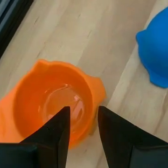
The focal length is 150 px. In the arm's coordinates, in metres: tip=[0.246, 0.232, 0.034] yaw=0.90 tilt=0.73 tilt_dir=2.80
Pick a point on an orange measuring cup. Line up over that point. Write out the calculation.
Orange measuring cup: pixel (52, 107)
Where the gripper would land: (91, 118)
Offset right in the image ≈ -0.037 m
Offset up in the image ≈ 0.011 m
Image right, in the arm's axes = (cos(yaw), sin(yaw)) = (cos(0.90), sin(0.90)) = (0.622, 0.783)
Image up, in the arm's axes = (-sin(yaw), cos(yaw)) = (-0.783, 0.622)
Move = offset right · image right + offset up · image up = -0.037 · (0.622, 0.783) + 0.011 · (-0.783, 0.622) = (-0.032, -0.022) m
Target = tip + move = (0.246, 0.232) + (-0.032, -0.022) = (0.214, 0.210) m
Distance to move = √((-0.032)² + (-0.022)²) = 0.039 m
Lined up before moving (within 0.02 m)? 0.039 ≥ 0.02, so no
